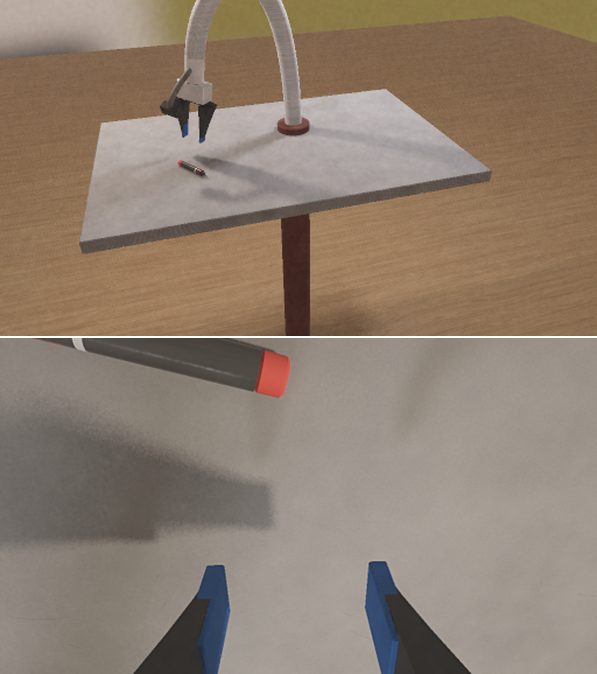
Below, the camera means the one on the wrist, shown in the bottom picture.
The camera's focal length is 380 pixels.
camera-to-marker at pixel (x=196, y=359) distance = 4.6 inches
camera-to-spot at pixel (x=7, y=441) distance = 5.2 inches
camera-to-spot at pixel (x=470, y=558) distance = 7.2 inches
camera-to-spot at pixel (x=470, y=470) distance = 6.4 inches
camera-to-spot at pixel (x=240, y=590) distance = 6.7 inches
